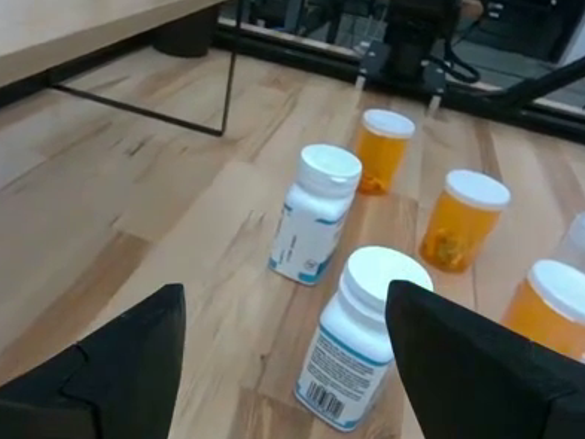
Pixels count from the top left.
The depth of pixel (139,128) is 0.47 m.
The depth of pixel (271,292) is 0.32 m.
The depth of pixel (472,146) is 0.61 m.
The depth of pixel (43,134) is 0.42 m.
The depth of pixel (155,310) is 0.09 m.
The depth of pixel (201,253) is 0.33 m.
